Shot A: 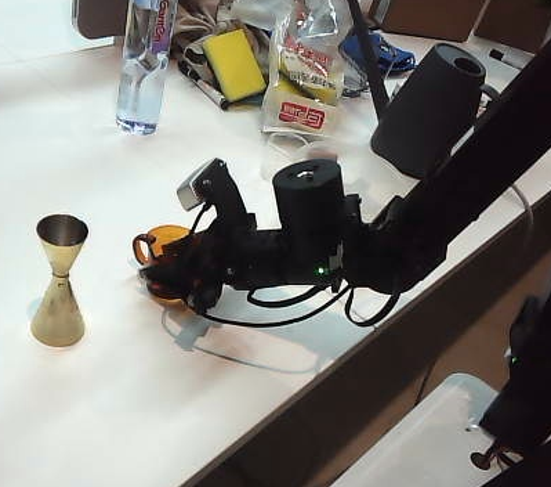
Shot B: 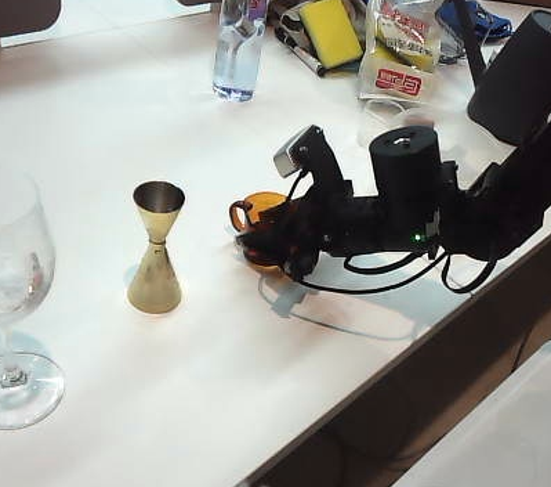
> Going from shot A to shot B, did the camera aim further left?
Yes
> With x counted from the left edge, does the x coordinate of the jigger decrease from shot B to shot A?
Yes
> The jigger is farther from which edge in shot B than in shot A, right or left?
Left
